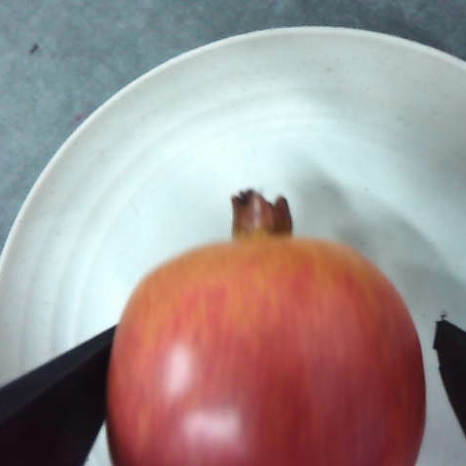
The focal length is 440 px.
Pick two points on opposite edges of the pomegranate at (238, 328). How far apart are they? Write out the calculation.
Actual size ≈ 6.3 cm
Endpoints: (117, 328), (414, 328)
Size in the image = 414 - 117 = 297 px
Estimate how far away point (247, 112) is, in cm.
15.5
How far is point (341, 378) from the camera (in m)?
0.078
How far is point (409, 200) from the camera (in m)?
0.149
